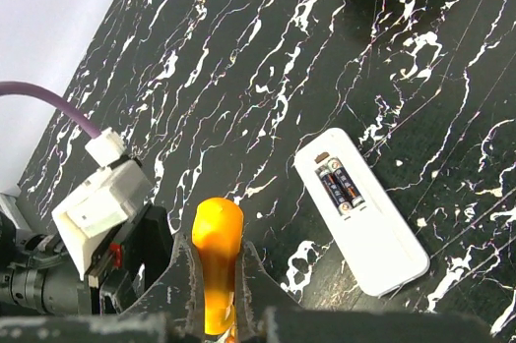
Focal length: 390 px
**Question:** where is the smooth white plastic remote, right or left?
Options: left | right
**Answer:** right

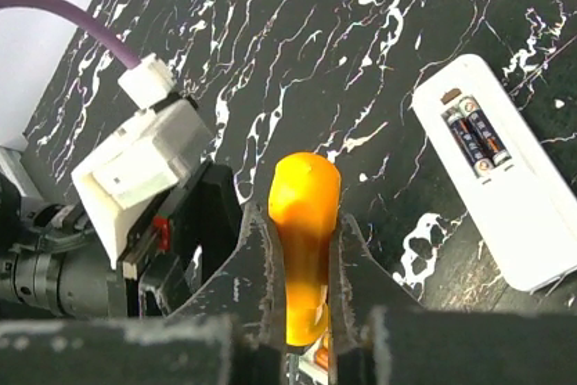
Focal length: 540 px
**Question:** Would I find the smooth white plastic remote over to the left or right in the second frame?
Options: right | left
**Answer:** right

